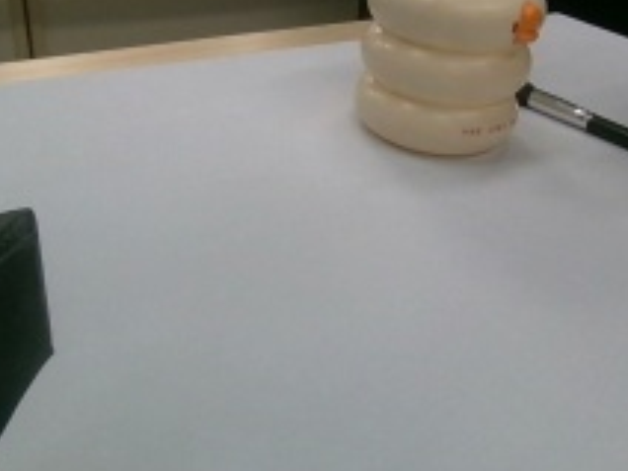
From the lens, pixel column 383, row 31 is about 14.6 inches away.
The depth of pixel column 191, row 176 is 13.4 inches.
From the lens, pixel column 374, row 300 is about 10.8 inches away.
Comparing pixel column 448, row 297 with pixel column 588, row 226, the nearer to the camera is pixel column 448, row 297.
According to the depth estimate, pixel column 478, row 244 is 12.5 inches from the camera.
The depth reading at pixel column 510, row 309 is 11.0 inches.
